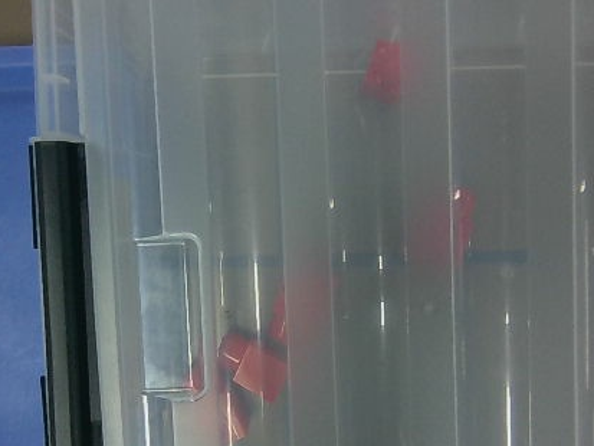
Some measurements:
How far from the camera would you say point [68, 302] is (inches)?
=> 11.2in.
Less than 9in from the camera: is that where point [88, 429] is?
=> No.
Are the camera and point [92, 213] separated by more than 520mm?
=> No.
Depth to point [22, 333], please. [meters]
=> 0.499m.
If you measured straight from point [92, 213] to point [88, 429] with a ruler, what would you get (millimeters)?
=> 97mm.
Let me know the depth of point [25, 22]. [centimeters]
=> 49.4cm.
